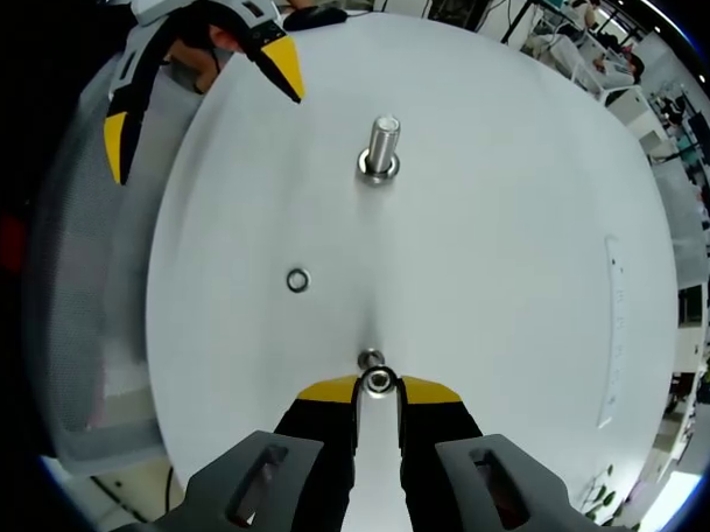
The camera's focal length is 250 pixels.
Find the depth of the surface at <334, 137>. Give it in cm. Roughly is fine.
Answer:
Roughly 22 cm.
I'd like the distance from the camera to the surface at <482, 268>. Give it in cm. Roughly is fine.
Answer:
Roughly 20 cm.
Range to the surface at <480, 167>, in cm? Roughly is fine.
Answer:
Roughly 22 cm.
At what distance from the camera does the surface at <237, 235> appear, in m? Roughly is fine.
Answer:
Roughly 0.20 m.
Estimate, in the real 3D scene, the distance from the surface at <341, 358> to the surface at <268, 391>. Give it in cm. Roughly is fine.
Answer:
Roughly 7 cm.
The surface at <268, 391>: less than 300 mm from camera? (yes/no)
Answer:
Yes.
